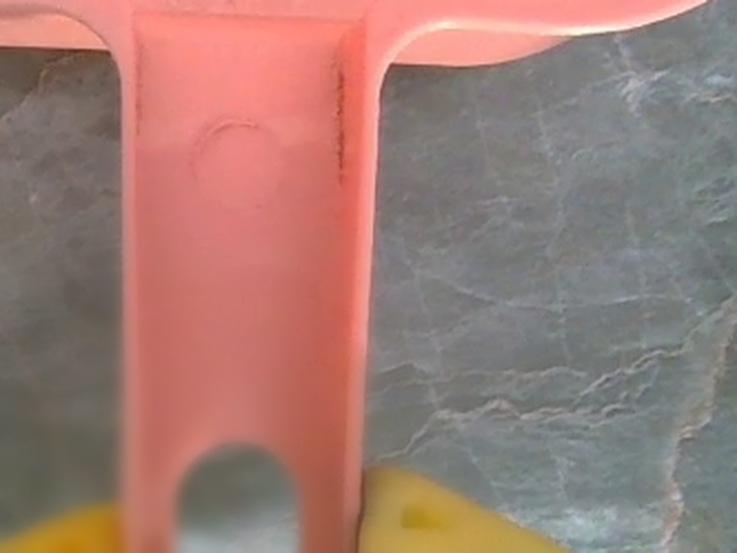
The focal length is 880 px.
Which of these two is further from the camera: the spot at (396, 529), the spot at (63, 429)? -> Farther: the spot at (63, 429)
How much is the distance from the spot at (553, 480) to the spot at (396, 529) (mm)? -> ~76mm
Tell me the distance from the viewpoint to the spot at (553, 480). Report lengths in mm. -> That's 153mm.
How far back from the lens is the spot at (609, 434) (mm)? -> About 154mm.
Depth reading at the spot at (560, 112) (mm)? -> It's 146mm away.
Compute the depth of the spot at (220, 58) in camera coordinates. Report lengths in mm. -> I'd estimate 84mm.
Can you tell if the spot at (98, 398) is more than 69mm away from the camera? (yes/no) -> yes
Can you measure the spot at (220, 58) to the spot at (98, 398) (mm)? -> The distance is about 68mm.
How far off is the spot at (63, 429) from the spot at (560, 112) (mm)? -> Around 93mm.
